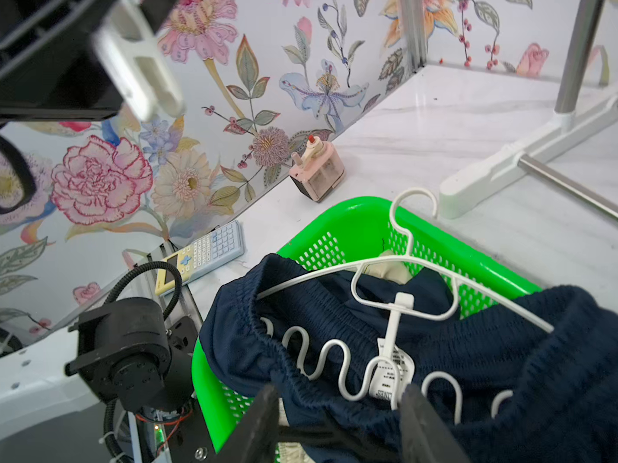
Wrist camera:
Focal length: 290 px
After a quarter turn to the right, which edge would the white clip be closer to, the top or bottom? Answer: top
To centre the white clip by extending the frame, which side should I extend, left or right? Answer: left
